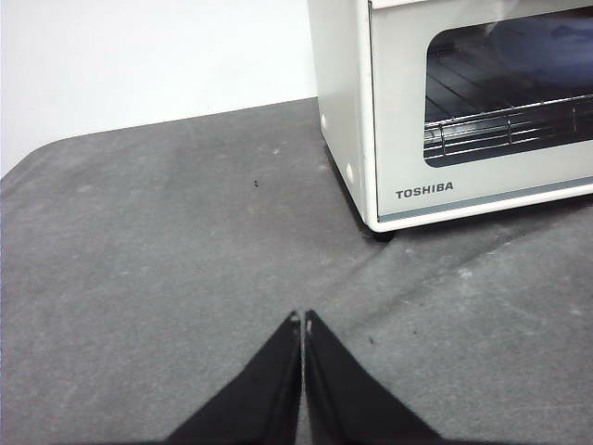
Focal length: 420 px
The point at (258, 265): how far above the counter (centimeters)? 0.0 cm
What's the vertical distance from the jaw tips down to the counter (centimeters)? 11.8 cm
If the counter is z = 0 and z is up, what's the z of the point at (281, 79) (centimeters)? 3.9 cm
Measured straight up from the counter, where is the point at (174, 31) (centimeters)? 13.0 cm
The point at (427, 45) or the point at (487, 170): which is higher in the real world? The point at (427, 45)
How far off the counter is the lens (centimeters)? 21.0 cm
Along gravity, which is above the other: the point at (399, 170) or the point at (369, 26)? The point at (369, 26)
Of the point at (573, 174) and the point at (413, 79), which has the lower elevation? The point at (573, 174)
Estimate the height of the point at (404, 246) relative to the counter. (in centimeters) 0.0 cm
